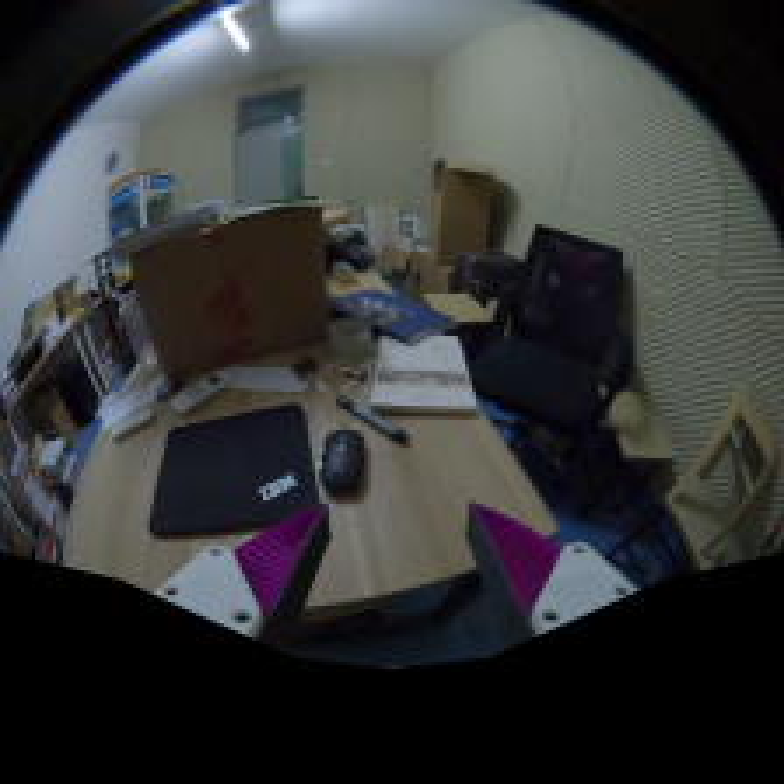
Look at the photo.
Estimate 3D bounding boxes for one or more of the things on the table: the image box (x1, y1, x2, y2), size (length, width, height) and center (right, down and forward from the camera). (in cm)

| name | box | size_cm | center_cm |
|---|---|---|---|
| black computer mouse | [318, 430, 364, 494] | [7.8, 5.3, 3.5] | [-6.3, 9.3, 38.2] |
| black pen | [336, 396, 406, 444] | [13.7, 1.7, 1.5] | [-3.3, 4.2, 46.3] |

